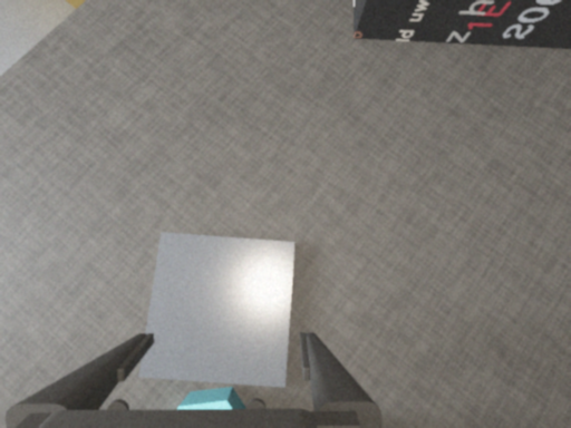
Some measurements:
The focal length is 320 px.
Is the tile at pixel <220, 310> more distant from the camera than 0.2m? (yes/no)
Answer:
no
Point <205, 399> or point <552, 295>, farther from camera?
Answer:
point <552, 295>
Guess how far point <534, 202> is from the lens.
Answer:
It's roughly 0.193m from the lens.
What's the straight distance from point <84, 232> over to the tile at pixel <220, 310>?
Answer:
0.091m or so.
